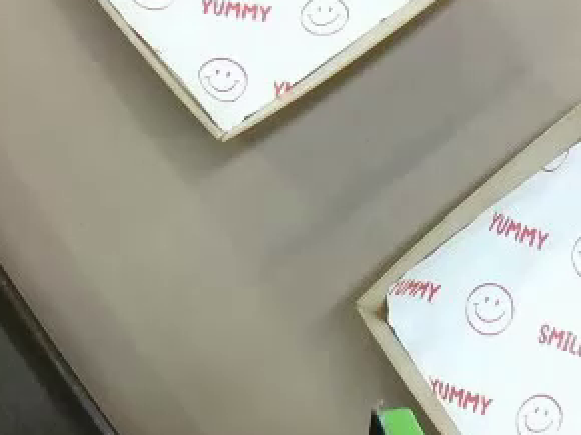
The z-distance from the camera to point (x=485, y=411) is 24.5 centimetres.
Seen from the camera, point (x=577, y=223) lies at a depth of 25.6 centimetres.
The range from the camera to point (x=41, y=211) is 25.1 centimetres.
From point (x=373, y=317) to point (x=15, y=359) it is 12.6 centimetres.
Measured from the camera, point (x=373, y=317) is 24.8 centimetres away.
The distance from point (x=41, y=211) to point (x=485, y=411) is 17.5 centimetres.
